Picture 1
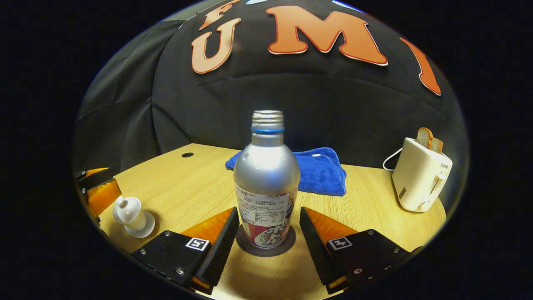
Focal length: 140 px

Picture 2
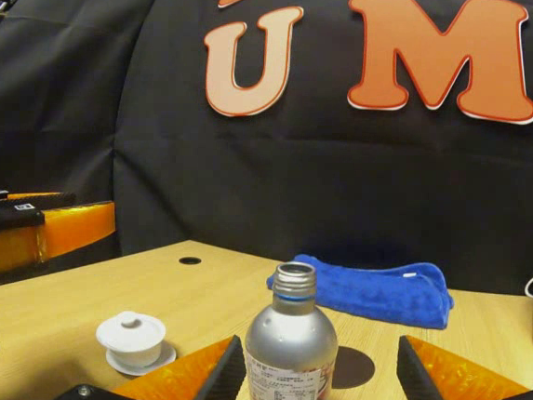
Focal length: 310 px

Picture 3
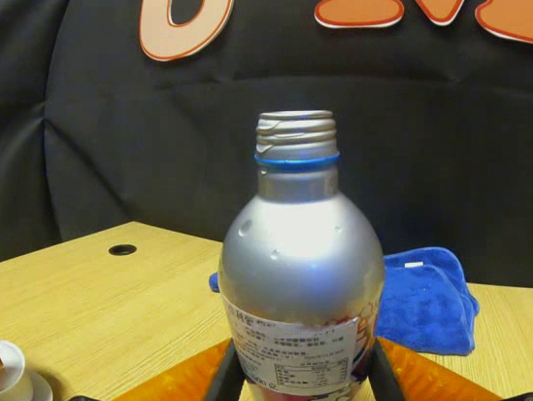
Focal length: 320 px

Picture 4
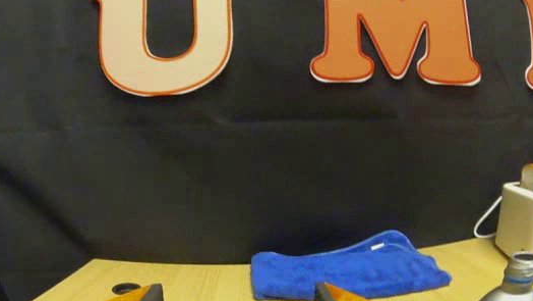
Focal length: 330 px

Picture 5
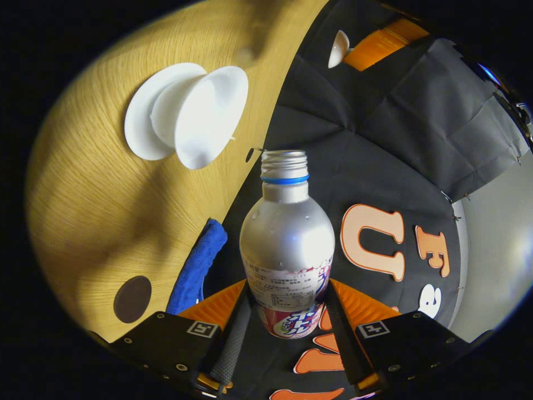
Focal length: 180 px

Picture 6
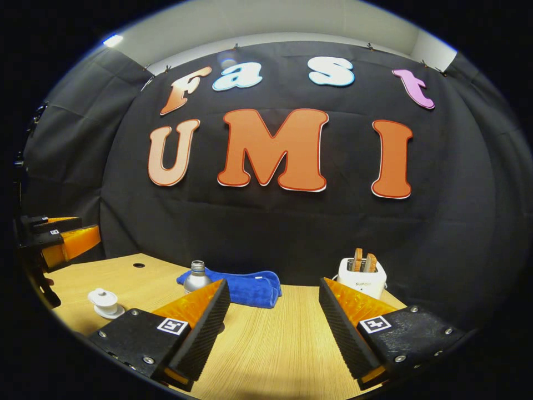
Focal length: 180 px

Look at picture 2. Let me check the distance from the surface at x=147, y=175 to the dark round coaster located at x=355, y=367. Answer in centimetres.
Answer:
87.1
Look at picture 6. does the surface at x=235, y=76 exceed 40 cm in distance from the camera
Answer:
Yes.
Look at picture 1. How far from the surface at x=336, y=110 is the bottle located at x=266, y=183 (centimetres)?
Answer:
35.6
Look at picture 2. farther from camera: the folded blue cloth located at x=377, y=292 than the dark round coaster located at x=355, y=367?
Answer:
Yes.
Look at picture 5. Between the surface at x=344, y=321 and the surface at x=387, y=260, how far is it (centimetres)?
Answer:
59.5
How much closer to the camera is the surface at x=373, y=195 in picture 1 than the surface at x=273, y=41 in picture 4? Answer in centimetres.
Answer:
32.0
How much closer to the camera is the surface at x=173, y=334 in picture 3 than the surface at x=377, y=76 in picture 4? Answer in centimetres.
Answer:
27.5
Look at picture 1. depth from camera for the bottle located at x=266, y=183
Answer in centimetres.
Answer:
9.2
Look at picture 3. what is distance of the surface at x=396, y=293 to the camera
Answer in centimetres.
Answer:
35.2
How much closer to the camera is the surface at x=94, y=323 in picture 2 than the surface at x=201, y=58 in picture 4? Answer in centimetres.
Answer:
20.0
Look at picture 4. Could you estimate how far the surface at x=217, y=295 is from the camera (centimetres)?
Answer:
53.2
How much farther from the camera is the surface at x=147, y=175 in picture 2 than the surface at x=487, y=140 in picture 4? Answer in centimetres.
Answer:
32.8
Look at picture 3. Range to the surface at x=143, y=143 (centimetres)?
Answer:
62.1
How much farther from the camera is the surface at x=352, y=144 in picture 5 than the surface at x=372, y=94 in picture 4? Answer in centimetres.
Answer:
13.0
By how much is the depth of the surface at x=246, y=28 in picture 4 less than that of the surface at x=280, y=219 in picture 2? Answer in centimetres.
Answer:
14.0
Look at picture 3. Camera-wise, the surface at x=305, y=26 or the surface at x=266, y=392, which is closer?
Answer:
surface at x=266, y=392
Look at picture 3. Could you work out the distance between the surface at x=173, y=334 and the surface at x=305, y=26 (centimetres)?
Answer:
47.9
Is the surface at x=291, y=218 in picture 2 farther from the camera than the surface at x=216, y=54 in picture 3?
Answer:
Yes.
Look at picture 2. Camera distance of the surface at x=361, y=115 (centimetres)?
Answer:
57.1
